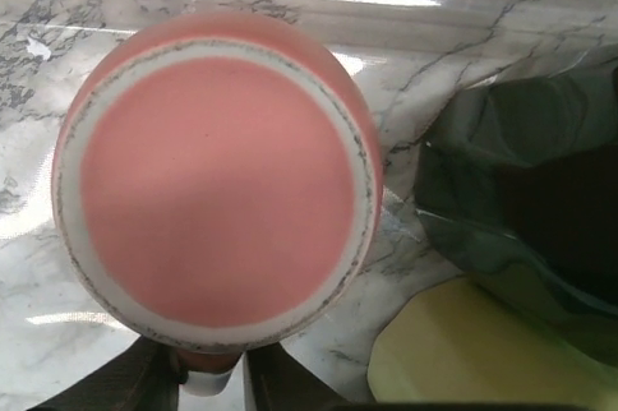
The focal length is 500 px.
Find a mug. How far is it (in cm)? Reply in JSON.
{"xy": [218, 188], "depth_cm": 9.1}
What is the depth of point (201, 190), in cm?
9.1
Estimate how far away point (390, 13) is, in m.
0.173
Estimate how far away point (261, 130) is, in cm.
8.8
